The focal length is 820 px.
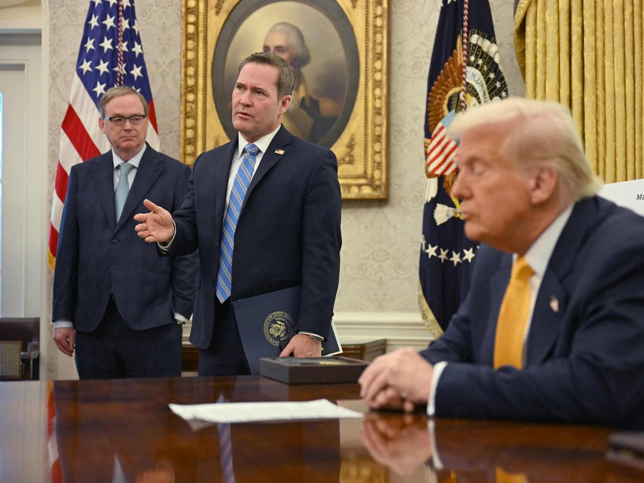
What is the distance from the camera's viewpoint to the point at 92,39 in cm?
560

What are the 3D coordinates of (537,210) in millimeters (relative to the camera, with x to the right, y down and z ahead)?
(477, -69, 1826)

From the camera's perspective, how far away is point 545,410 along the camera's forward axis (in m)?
1.60

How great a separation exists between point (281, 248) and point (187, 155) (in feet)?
8.81

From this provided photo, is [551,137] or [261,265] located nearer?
[551,137]

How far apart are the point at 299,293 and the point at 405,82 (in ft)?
9.28

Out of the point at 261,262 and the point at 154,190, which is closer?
the point at 261,262

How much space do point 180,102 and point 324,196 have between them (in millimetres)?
2777

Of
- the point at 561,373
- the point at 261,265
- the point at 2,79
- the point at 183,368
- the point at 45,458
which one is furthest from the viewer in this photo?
the point at 2,79

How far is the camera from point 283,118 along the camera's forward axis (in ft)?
19.0

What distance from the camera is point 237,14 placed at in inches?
232

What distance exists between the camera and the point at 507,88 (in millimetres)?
5387

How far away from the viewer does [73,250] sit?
4344 millimetres

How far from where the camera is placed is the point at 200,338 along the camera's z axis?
3.26 m

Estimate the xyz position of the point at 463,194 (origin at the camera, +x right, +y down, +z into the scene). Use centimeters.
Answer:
(32, -11, 187)

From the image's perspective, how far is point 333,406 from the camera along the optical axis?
1804mm

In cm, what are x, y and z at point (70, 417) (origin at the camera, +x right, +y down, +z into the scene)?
(-53, 37, 172)

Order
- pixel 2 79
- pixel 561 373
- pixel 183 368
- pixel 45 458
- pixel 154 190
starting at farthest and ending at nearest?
pixel 2 79 → pixel 183 368 → pixel 154 190 → pixel 561 373 → pixel 45 458

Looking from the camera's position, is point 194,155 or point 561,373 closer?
point 561,373

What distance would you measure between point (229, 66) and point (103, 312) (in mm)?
2424

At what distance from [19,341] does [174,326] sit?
2.23 meters

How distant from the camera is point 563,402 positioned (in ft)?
5.21

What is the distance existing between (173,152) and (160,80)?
1.75 feet
